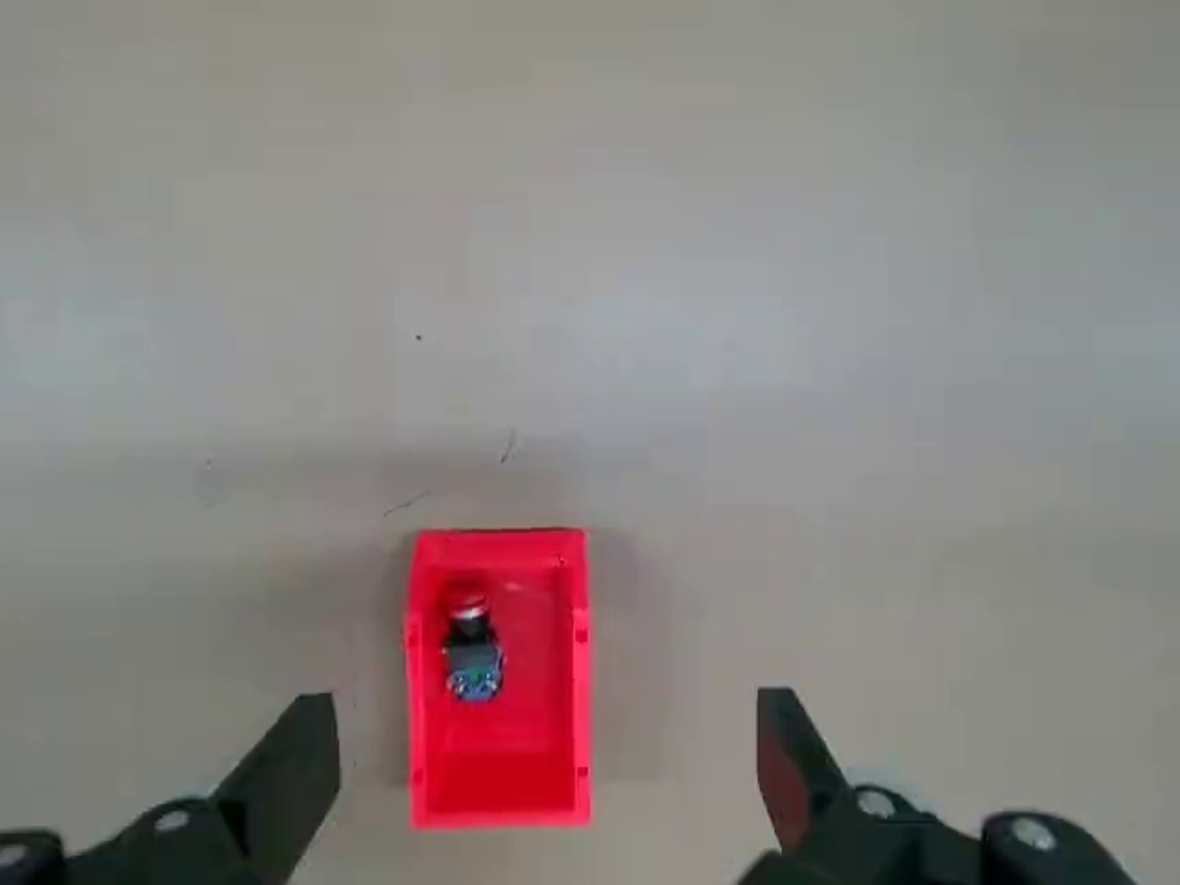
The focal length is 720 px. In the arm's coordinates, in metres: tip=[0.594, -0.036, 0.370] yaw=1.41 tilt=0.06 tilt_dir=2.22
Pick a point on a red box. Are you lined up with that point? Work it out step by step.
Red box: at (498, 673)
Where the gripper would land: (561, 486)
Error right in the image: about -0.044 m
Error up in the image: about -0.125 m
Image right, in the arm's axes = (cos(yaw), sin(yaw)) = (cos(1.41), sin(1.41)) = (0.160, 0.987)
Image up, in the arm's axes = (-sin(yaw), cos(yaw)) = (-0.987, 0.160)
Move = error right * image right + error up * image up = -0.044 * (0.160, 0.987) + (-0.125) * (-0.987, 0.160) = (0.116, -0.063) m
Target = tip + move = (0.594, -0.036) + (0.116, -0.063) = (0.710, -0.099) m
Distance to move = sqrt(0.116^2 + (-0.063)^2) = 0.132 m
Lined up (within 0.02 m)? 0.132 >= 0.02, so no
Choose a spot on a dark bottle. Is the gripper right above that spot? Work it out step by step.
Dark bottle: at (469, 640)
Where the gripper would land: (561, 486)
Error right in the image: about -0.063 m
Error up in the image: about -0.099 m
Image right, in the arm's axes = (cos(yaw), sin(yaw)) = (cos(1.41), sin(1.41)) = (0.160, 0.987)
Image up, in the arm's axes = (-sin(yaw), cos(yaw)) = (-0.987, 0.160)
Move = error right * image right + error up * image up = -0.063 * (0.160, 0.987) + (-0.099) * (-0.987, 0.160) = (0.088, -0.078) m
Target = tip + move = (0.594, -0.036) + (0.088, -0.078) = (0.682, -0.114) m
Distance to move = sqrt(0.088^2 + (-0.078)^2) = 0.118 m
Lined up (within 0.02 m)? 0.118 >= 0.02, so no
